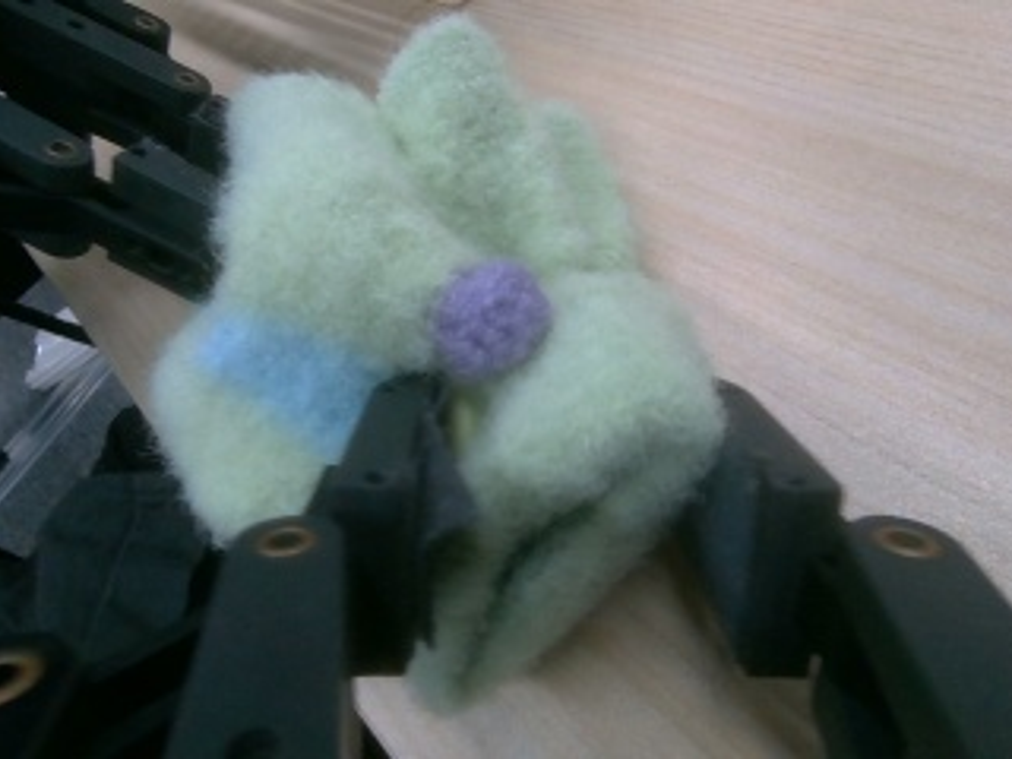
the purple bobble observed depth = 8.7 centimetres.
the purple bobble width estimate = 1.5 centimetres.
